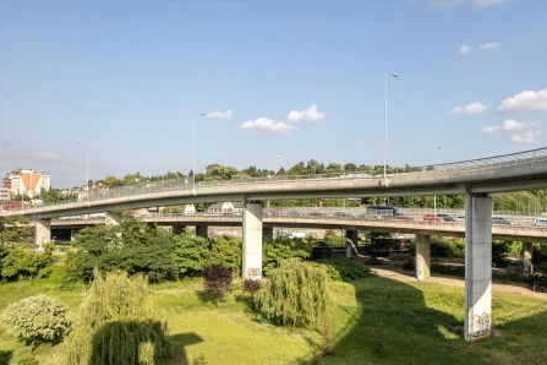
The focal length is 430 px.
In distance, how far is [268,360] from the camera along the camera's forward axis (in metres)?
24.1

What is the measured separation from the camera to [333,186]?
132 ft

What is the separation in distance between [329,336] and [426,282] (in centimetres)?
2656

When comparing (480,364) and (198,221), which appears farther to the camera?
(198,221)

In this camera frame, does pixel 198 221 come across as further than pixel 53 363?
Yes

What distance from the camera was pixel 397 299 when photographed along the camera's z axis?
39912 mm

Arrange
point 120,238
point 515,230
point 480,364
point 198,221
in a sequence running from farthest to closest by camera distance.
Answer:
1. point 198,221
2. point 120,238
3. point 515,230
4. point 480,364

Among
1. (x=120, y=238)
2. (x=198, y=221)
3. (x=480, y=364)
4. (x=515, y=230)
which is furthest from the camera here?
(x=198, y=221)

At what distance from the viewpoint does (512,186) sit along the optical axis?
26365mm

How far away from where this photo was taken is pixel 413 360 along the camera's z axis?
23.4 meters

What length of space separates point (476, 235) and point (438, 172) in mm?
5176

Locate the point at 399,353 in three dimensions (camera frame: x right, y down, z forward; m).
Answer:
(7.66, 10.33, 24.83)

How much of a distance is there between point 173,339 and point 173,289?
17.8 metres

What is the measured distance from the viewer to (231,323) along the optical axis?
104 ft

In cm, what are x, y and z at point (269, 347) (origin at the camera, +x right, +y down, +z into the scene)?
(-6, 1007, 2642)

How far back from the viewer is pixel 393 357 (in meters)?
24.3

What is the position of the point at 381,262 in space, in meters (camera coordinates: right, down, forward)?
(17.61, 13.02, 67.39)

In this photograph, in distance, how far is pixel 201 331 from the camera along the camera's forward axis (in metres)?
29.8

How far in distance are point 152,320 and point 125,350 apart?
2.02m

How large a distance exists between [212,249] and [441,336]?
30.7 metres

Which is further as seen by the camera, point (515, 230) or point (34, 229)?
point (34, 229)

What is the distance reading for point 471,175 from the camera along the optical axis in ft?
88.4

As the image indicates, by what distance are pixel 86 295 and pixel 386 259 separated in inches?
2185
